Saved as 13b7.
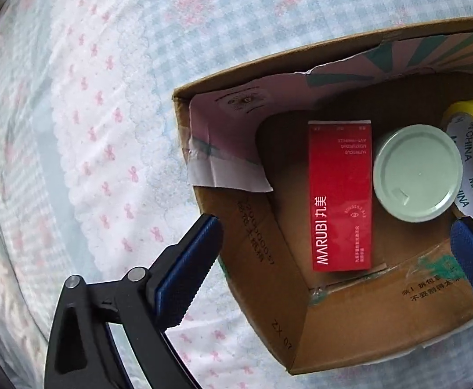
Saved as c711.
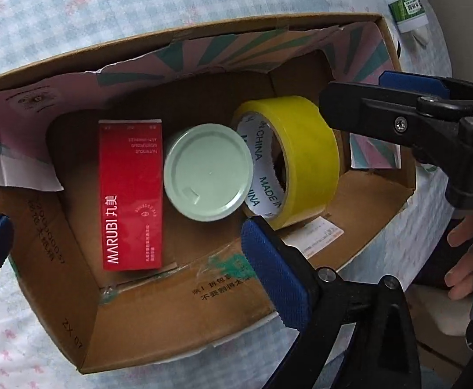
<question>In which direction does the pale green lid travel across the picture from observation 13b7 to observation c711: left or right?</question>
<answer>left</answer>
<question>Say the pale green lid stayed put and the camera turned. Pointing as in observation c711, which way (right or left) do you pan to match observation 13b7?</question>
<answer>left</answer>
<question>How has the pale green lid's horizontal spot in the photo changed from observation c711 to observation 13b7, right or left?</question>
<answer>right</answer>
